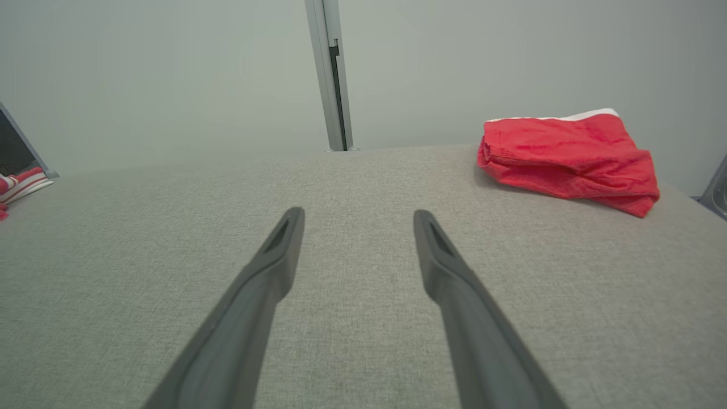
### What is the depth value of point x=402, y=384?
The depth is 0.153 meters.

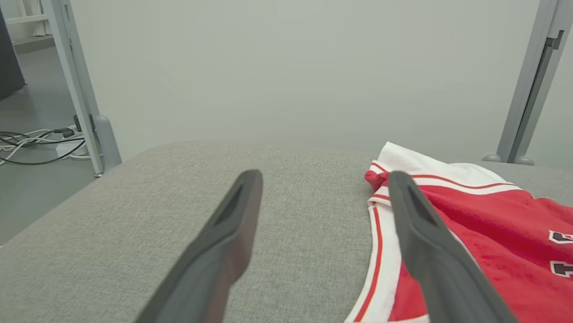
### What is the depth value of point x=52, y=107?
The depth is 1.637 meters.

